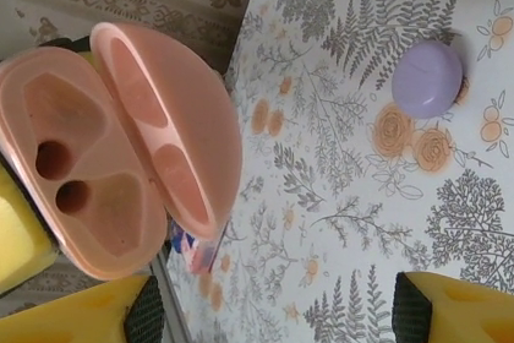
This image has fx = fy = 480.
Input: Before grasping, the arm should get the charging case at (111,169) into the image centre. Should the camera yaw right or left?
Output: Left
Input: If the charging case at (111,169) were pushed a little toward the left edge of the frame, would it get farther from the centre?
Output: Yes
